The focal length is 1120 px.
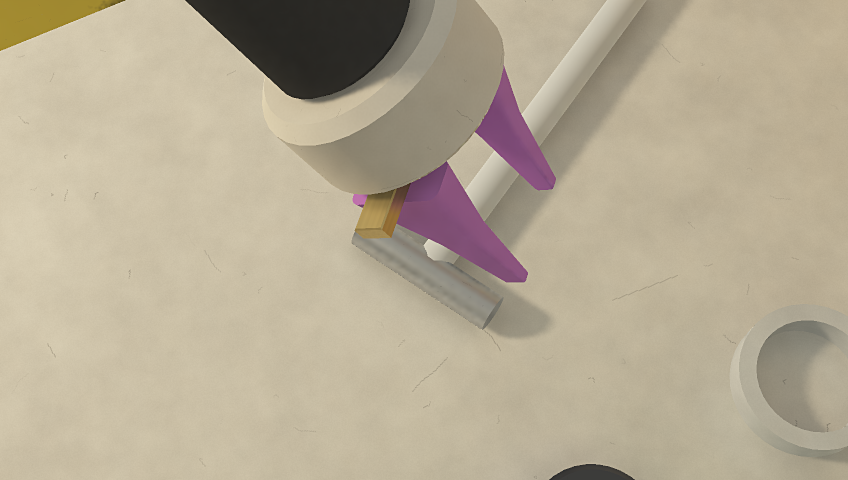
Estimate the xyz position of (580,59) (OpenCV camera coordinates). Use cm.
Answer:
(11.5, -13.3, 82.3)

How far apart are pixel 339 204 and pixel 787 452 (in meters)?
0.351

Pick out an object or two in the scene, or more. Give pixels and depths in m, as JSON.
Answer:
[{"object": "hammer", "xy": [498, 176], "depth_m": 0.789}]

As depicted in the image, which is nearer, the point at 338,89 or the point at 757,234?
the point at 338,89

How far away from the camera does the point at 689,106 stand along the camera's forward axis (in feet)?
2.750

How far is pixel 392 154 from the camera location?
334 mm

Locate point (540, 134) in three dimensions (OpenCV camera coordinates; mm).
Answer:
(84, -76, 805)

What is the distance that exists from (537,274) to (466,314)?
0.065 meters

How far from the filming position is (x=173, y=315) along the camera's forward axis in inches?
30.54

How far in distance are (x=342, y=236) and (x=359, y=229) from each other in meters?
0.446

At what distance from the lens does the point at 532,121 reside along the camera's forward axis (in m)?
0.804

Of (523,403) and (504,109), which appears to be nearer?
(504,109)

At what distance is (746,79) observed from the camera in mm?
847

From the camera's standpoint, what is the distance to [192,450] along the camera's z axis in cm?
74.1

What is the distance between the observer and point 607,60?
2.796 feet

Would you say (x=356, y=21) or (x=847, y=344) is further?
(x=847, y=344)

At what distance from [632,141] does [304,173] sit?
0.243 metres

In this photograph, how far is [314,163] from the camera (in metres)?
0.348
